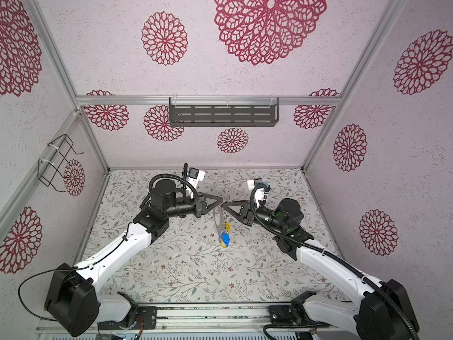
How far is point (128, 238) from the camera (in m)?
0.515
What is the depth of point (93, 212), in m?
1.098
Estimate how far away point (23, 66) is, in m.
0.678
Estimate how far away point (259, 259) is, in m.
0.897
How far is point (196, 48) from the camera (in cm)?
80.4
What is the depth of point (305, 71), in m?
0.873
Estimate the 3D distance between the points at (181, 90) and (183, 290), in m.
0.836
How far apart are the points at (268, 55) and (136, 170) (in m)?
0.856
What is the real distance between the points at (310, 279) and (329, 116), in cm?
75.7
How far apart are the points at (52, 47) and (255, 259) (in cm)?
113.8
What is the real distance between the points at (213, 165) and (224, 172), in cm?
9.0
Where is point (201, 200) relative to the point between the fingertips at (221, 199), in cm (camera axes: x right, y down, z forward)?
-6.8, -0.2, -6.7
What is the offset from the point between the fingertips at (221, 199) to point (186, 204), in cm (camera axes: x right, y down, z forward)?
-11.2, 1.3, -5.5
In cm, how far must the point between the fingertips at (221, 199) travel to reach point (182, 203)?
13.6
